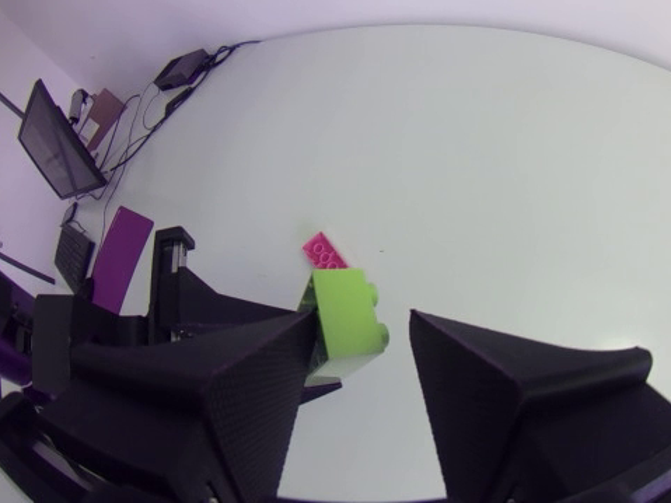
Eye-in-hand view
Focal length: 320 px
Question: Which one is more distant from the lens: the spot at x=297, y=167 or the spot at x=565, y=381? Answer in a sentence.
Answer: The spot at x=297, y=167 is more distant.

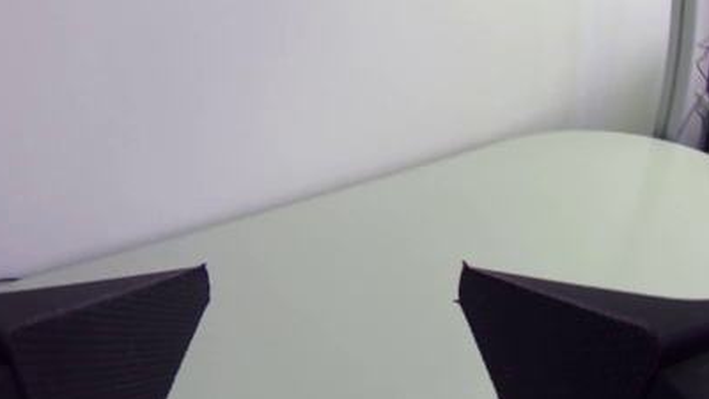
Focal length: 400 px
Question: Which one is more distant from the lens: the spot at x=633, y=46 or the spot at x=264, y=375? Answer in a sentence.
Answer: The spot at x=633, y=46 is more distant.

